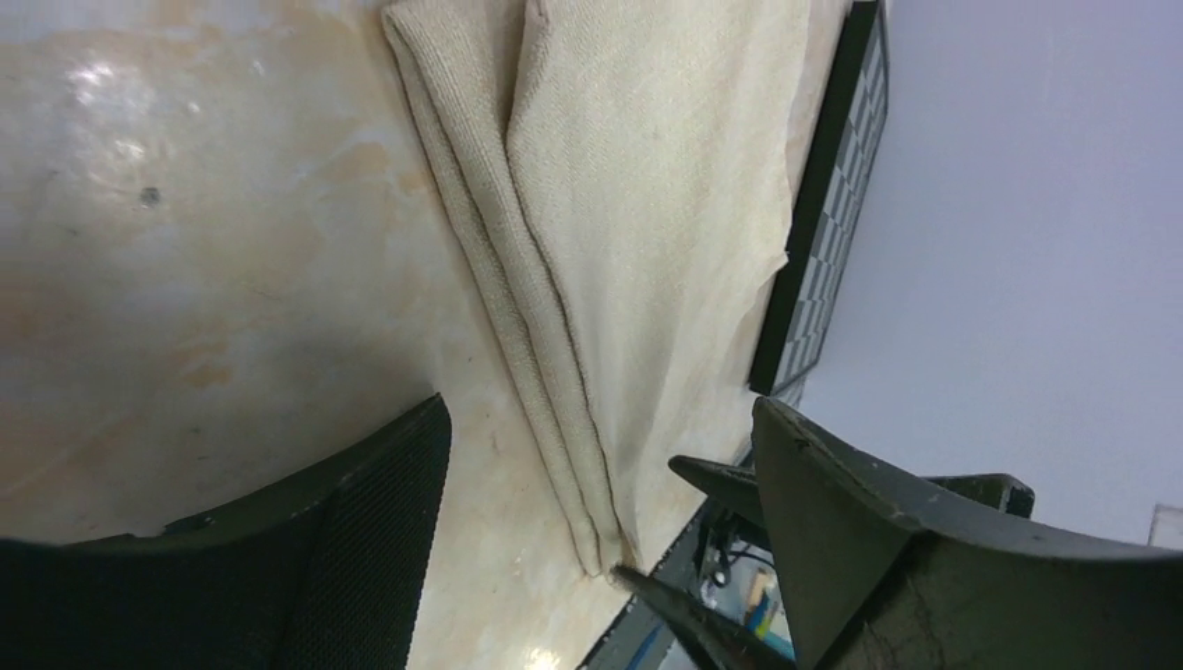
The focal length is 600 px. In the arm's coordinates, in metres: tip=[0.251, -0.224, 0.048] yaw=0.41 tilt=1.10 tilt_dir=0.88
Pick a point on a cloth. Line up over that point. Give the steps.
Cloth: pixel (601, 105)
Where the gripper would land: (483, 376)
Error right in the picture ≈ 0.049 m
Error up in the picture ≈ 0.067 m
Picture right, in the arm's axes = (cos(yaw), sin(yaw)) = (cos(0.41), sin(0.41)) = (0.917, 0.399)
Picture up, in the arm's axes = (-sin(yaw), cos(yaw)) = (-0.399, 0.917)
Move = error right * picture right + error up * picture up = 0.049 * (0.917, 0.399) + 0.067 * (-0.399, 0.917) = (0.018, 0.081) m
Target = tip + move = (0.251, -0.224) + (0.018, 0.081) = (0.269, -0.143) m
Length of the move = sqrt(0.018^2 + 0.081^2) = 0.083 m
Lined up to begin with (within 0.02 m)? 0.083 >= 0.02, so no
